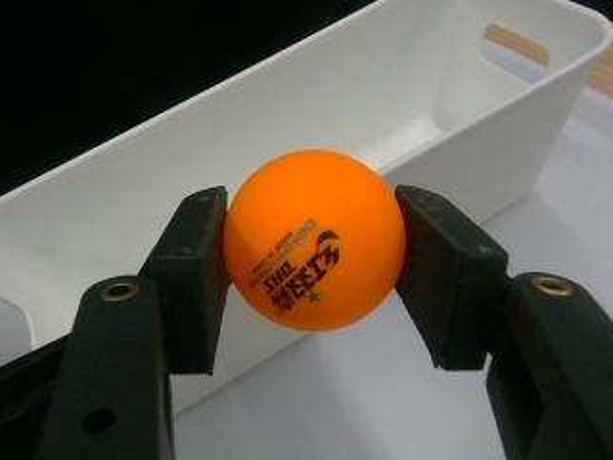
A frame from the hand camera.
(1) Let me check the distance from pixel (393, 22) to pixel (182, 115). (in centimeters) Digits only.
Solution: 12.4
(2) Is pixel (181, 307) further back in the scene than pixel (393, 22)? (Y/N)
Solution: N
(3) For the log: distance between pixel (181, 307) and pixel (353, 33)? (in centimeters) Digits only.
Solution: 19.0
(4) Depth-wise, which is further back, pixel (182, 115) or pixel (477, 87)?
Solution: pixel (477, 87)
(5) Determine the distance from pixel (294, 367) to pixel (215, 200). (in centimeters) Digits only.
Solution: 13.6
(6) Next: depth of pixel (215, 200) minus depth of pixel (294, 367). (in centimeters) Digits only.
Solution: -11.1
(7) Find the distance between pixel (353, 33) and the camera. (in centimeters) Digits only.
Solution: 21.8
